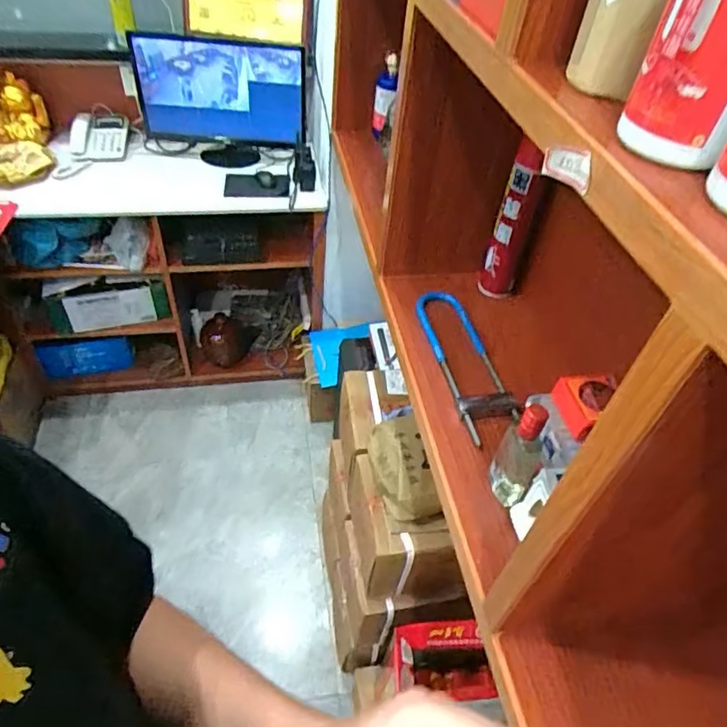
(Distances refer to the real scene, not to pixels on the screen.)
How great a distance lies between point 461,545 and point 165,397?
1.70 m

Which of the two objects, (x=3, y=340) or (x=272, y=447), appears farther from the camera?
(x=272, y=447)

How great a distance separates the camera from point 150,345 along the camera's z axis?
6.737 ft

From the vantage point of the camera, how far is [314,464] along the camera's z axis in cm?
198.9

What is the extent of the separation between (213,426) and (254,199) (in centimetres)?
87.1

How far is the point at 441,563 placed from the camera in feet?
3.60

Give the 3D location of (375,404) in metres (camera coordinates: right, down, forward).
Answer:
(0.027, 0.090, 1.214)

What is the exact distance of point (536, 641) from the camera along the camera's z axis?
0.61 meters

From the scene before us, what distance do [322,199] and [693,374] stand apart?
5.037ft

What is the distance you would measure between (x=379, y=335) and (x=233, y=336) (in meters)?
0.87

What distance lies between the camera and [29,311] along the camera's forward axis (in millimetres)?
1767

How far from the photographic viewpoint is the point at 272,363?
224.4 cm

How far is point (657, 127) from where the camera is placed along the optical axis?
13.76 inches

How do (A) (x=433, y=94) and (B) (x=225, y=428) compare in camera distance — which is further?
(B) (x=225, y=428)

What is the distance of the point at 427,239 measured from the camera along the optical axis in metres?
1.07

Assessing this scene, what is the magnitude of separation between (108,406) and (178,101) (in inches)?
44.25

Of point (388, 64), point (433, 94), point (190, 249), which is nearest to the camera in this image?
point (433, 94)

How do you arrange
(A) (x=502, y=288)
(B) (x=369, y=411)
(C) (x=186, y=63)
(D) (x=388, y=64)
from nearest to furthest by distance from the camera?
(A) (x=502, y=288)
(B) (x=369, y=411)
(D) (x=388, y=64)
(C) (x=186, y=63)

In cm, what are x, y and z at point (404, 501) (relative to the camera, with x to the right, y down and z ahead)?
(7.7, 26.3, 104.5)

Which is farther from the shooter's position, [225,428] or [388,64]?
[225,428]

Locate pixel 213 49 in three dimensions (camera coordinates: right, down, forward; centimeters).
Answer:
(-42.5, -89.1, 155.7)

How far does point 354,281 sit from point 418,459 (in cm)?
104.7

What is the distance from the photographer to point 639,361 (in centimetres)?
34.5
